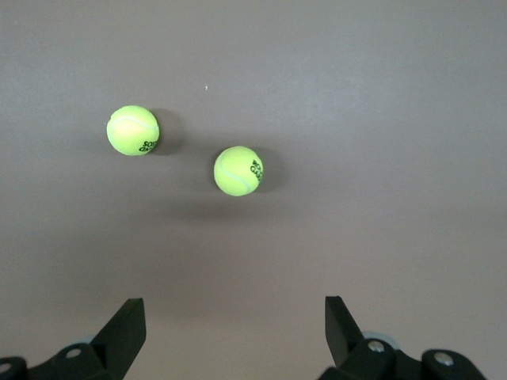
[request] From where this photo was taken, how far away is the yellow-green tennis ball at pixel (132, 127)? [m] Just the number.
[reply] 0.394
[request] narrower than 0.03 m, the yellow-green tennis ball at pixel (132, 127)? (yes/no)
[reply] no
